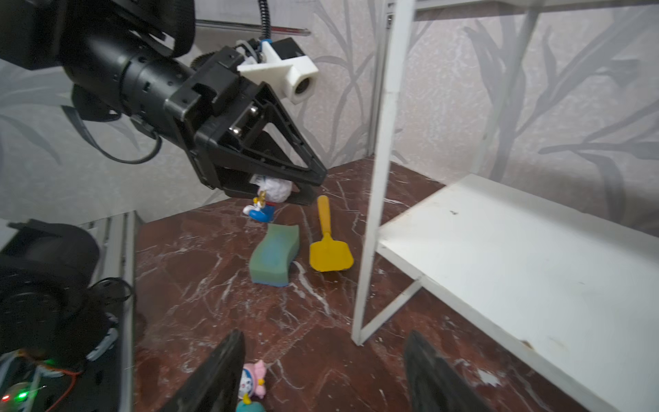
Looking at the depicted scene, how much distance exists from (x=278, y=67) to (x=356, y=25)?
58.0 cm

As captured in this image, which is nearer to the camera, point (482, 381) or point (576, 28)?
point (482, 381)

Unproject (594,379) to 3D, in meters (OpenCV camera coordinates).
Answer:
(0.139, 0.081, 0.117)

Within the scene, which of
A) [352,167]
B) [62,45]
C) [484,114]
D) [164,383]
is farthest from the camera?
[352,167]

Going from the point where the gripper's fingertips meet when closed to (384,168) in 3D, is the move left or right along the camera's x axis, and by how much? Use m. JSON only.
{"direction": "right", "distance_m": 0.049}

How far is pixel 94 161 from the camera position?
1.531ft

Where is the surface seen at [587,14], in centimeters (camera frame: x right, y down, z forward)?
(44.5, -30.2, 38.9)

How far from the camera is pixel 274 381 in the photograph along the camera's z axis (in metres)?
0.262

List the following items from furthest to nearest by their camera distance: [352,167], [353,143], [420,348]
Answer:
1. [353,143]
2. [352,167]
3. [420,348]

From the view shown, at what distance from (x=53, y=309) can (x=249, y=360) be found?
19.2 cm

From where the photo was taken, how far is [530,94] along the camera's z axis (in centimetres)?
47.3

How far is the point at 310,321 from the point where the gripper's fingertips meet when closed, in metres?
0.244

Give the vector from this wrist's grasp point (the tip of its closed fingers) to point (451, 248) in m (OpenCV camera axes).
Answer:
(0.110, -0.018, 0.099)

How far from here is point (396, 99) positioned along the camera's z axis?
0.152 m

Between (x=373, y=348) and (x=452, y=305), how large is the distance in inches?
6.53

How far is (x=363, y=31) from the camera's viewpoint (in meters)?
0.662

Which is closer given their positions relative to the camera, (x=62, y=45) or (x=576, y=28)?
(x=62, y=45)

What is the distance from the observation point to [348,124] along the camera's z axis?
2.533 feet

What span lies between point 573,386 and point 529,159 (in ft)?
1.752

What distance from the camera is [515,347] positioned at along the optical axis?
0.136 metres

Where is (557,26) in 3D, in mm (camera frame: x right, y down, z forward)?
(427, -305, 419)

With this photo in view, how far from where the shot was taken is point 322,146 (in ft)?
2.481

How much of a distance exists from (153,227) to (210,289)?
0.234 m

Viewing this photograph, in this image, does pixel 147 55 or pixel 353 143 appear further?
pixel 353 143

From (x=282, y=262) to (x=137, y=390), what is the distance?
20.8cm

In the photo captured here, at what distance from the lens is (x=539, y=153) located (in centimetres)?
48.7

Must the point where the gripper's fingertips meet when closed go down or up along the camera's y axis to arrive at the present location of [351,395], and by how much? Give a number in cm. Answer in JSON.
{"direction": "down", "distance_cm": 14.0}
